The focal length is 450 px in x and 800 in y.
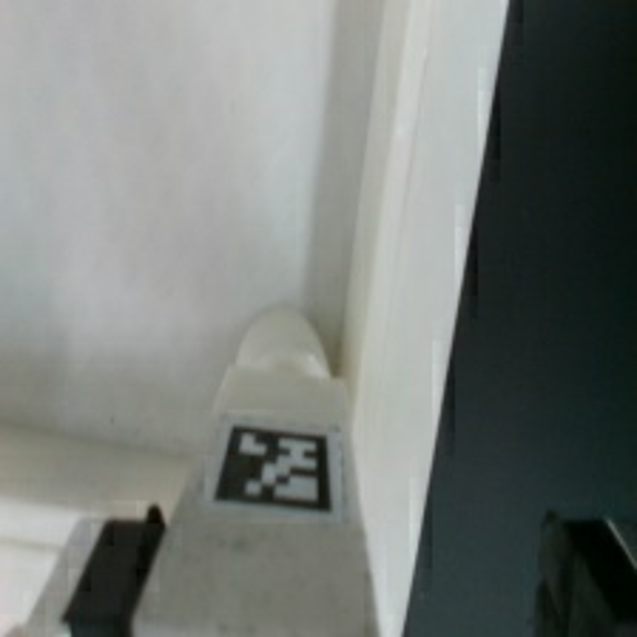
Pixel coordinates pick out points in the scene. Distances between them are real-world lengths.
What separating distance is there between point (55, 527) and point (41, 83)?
0.071m

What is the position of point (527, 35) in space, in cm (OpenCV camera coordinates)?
(6.9, -5.3, 15.3)

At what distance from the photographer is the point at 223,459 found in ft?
0.281

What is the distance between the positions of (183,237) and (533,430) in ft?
0.460

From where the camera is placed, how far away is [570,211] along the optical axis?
0.167m

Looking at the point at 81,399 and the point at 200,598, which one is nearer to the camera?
the point at 200,598

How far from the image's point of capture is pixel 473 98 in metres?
0.124

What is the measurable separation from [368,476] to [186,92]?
8.6cm

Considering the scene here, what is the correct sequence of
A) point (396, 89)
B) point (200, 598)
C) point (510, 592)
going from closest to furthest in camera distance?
point (200, 598), point (396, 89), point (510, 592)

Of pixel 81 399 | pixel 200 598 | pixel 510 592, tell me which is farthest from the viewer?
pixel 510 592

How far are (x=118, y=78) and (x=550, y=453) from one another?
176 millimetres

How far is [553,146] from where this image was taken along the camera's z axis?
0.531 ft

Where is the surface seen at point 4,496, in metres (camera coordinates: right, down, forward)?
(-0.088, 0.028, 0.123)

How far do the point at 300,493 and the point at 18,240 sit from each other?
0.105m

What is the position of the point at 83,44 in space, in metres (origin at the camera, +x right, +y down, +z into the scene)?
(-0.068, -0.043, 0.129)

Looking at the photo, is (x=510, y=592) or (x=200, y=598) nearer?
(x=200, y=598)

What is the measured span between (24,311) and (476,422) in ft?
0.517

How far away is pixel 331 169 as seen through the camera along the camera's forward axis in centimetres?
14.6

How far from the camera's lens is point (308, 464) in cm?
8.9

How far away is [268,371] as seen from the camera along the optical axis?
115 millimetres

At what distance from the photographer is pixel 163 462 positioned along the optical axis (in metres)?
0.150

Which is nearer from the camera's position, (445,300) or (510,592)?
(445,300)

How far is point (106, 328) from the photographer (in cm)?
14.2
